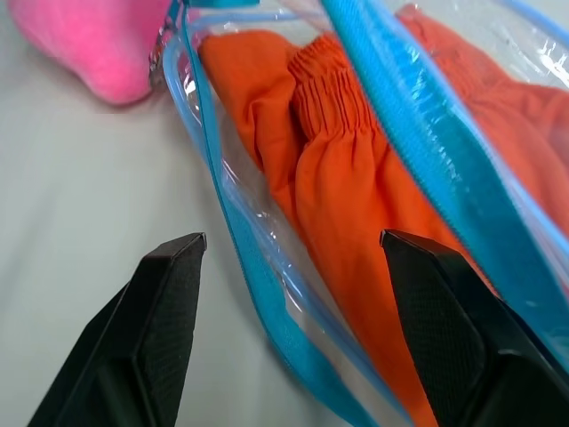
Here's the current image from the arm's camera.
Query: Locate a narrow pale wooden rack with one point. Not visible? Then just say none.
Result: none
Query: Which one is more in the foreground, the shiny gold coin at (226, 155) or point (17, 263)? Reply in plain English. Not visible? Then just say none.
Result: none
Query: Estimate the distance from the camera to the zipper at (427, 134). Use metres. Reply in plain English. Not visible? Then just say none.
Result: 0.09 m, roughly.
